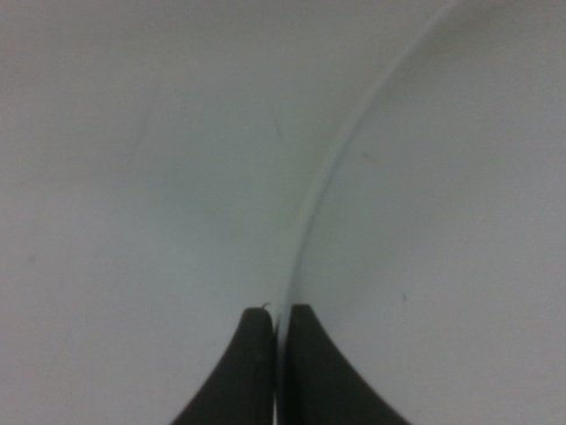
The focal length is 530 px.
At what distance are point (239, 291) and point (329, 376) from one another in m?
0.070

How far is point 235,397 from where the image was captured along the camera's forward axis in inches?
3.14

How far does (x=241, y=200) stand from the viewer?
0.154 m

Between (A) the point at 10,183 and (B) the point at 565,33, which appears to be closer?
(A) the point at 10,183

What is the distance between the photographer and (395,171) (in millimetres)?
147

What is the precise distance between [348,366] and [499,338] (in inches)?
3.59

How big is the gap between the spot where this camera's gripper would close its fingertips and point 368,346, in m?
0.042

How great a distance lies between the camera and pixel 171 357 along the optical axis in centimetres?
15.2

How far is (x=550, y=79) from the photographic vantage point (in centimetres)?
15.6

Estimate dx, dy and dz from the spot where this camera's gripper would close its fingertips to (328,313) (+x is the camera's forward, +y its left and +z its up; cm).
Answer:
(3.1, -1.3, 0.1)

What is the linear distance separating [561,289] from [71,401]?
0.485 ft

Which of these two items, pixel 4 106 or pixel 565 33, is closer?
pixel 4 106

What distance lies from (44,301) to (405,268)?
99mm

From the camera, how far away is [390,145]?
0.147m

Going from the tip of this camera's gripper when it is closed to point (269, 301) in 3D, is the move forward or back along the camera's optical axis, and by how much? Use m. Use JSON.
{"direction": "forward", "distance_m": 0.039}

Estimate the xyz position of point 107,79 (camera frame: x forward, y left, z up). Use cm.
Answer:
(14.1, 4.6, 3.5)

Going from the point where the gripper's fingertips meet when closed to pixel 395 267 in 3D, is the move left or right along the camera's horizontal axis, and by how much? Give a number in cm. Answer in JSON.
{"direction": "right", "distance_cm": 3.2}

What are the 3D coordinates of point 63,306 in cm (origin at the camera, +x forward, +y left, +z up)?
(14.2, 5.9, -2.5)

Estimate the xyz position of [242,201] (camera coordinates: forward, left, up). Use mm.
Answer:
(154, 12, 3)

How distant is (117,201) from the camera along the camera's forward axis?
14.4cm

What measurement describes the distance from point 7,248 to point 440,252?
4.62 inches

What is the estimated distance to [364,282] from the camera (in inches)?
5.89

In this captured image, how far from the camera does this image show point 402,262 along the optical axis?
15.1 centimetres
